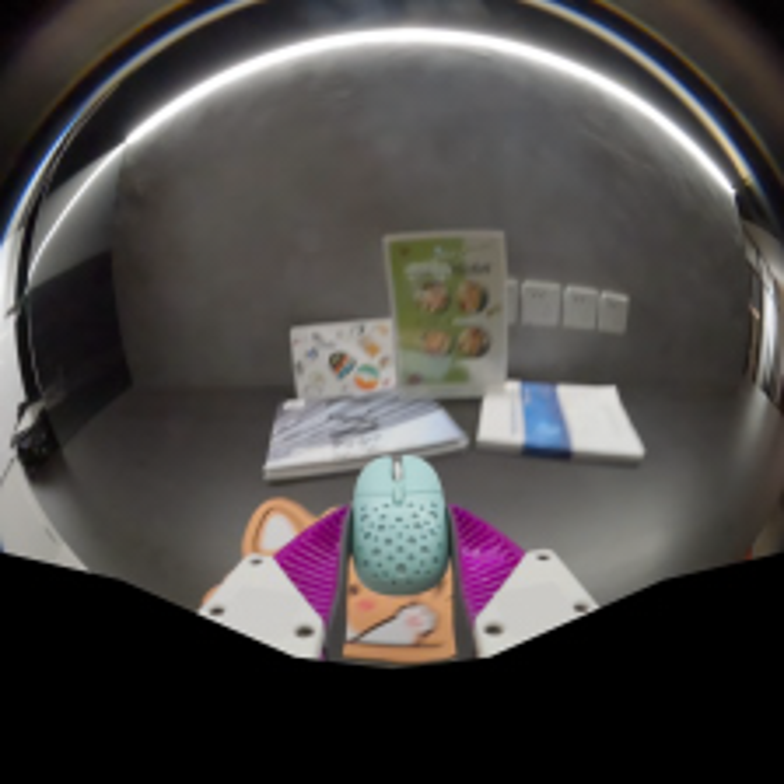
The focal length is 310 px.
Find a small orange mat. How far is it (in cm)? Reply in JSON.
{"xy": [393, 628], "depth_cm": 21.0}
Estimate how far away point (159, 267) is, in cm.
59.9
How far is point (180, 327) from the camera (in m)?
0.670
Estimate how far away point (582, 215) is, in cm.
47.9
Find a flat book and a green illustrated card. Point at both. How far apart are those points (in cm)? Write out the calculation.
Flat book: pixel (358, 435), depth ≈ 48.7 cm
Green illustrated card: pixel (446, 309), depth ≈ 53.2 cm
Gap in the image plane ≈ 26.5 cm
Depth gap = 53.2 - 48.7 = 4.5 cm
Total distance = √(gap in the image plane² + depth gap²) = √(26.5² + 4.5²) = 26.9 cm
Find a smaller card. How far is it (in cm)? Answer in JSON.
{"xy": [341, 351], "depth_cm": 62.1}
